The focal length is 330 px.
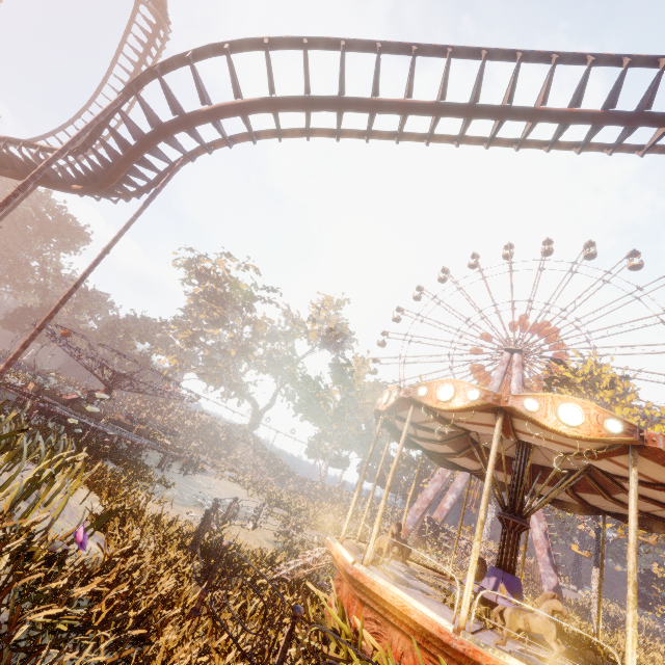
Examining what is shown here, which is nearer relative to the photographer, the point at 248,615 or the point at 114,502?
the point at 248,615

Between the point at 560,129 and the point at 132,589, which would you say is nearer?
the point at 132,589

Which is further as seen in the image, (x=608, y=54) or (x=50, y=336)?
(x=50, y=336)

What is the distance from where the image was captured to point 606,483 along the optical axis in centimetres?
795

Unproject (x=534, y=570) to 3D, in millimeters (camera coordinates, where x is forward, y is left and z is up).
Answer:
(32219, -19583, -23107)

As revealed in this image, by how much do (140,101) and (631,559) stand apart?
14.0m

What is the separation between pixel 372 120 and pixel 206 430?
149 ft

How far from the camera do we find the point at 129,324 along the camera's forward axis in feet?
227

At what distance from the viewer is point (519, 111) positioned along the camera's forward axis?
885 cm

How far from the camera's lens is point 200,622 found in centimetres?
570

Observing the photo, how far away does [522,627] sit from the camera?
5094 millimetres

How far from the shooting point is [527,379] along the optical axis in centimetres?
4309

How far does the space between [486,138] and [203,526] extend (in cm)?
1301

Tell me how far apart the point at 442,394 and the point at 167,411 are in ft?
178

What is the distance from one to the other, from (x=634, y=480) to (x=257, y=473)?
1641 inches

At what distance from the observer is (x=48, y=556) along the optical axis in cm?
393

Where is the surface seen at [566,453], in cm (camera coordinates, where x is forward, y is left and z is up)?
(671, -473, -244)

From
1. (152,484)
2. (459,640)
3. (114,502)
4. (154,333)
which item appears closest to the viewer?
(459,640)

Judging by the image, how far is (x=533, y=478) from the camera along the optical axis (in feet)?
32.4

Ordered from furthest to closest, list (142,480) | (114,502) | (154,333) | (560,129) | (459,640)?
(154,333) > (142,480) > (560,129) > (114,502) > (459,640)

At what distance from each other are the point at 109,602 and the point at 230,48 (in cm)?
1131

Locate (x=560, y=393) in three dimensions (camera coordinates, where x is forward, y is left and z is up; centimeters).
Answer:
(2625, -1801, -480)

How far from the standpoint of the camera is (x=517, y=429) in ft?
21.4
